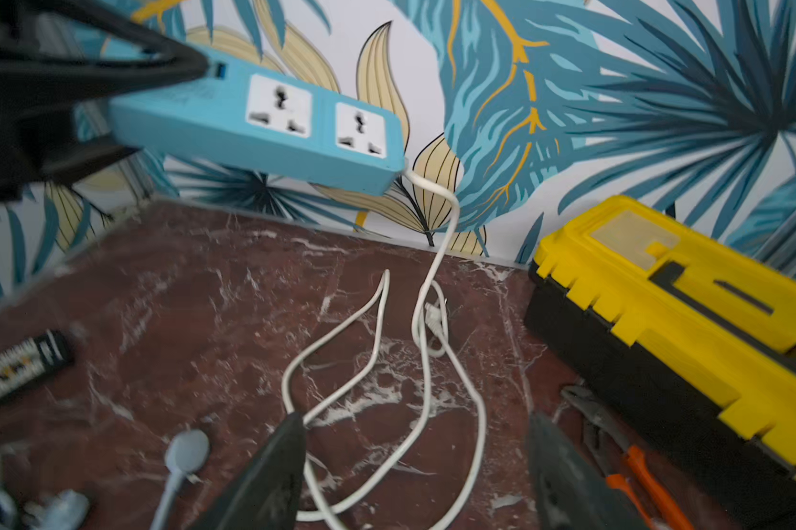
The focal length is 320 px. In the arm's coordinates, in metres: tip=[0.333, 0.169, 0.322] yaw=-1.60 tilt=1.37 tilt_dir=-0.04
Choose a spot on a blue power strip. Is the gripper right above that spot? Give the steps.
Blue power strip: pixel (259, 125)
Where the gripper would land: below the picture
Error right in the picture ≈ -0.089 m
Error up in the picture ≈ 0.133 m
Picture right, in the arm's axes = (cos(yaw), sin(yaw)) = (cos(-1.60), sin(-1.60)) = (-0.029, -1.000)
Picture up, in the arm's axes = (-sin(yaw), cos(yaw)) = (1.000, -0.029)
Move = error right × picture right + error up × picture up = -0.089 × (-0.029, -1.000) + 0.133 × (1.000, -0.029) = (0.136, 0.085) m
Goal = tip + move = (0.333, 0.169) + (0.136, 0.085) = (0.469, 0.254) m
Length of the move = √(0.136² + 0.085²) = 0.160 m
Lined up (within 0.02 m)? 0.160 ≥ 0.02, so no
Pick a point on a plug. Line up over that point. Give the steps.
Plug: pixel (434, 316)
Where the gripper would land: below the picture
Error right in the picture ≈ 0.049 m
Error up in the picture ≈ 0.286 m
Picture right, in the arm's axes = (cos(yaw), sin(yaw)) = (cos(-1.60), sin(-1.60)) = (-0.029, -1.000)
Picture up, in the arm's axes = (-sin(yaw), cos(yaw)) = (1.000, -0.029)
Move = error right × picture right + error up × picture up = 0.049 × (-0.029, -1.000) + 0.286 × (1.000, -0.029) = (0.285, -0.057) m
Goal = tip + move = (0.333, 0.169) + (0.285, -0.057) = (0.618, 0.112) m
Length of the move = √(0.285² + (-0.057)²) = 0.291 m
Already lined up (within 0.02 m)? 0.291 ≥ 0.02, so no
